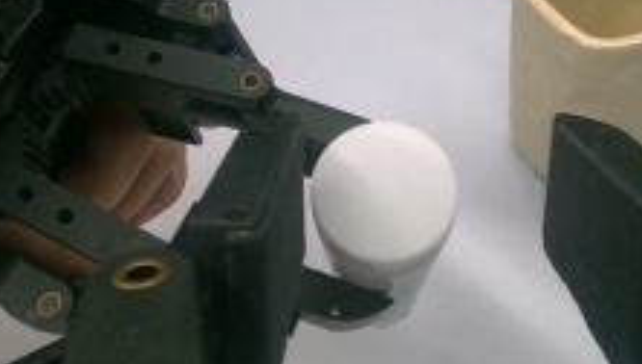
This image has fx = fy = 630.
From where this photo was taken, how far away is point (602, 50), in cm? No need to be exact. approx. 24 cm
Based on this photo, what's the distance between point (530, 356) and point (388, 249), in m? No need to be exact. approx. 0.19 m
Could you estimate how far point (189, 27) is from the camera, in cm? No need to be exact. approx. 16 cm
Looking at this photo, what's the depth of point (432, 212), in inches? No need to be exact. approx. 4 in
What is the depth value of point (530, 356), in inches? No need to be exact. approx. 11 in
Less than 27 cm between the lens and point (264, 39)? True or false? false
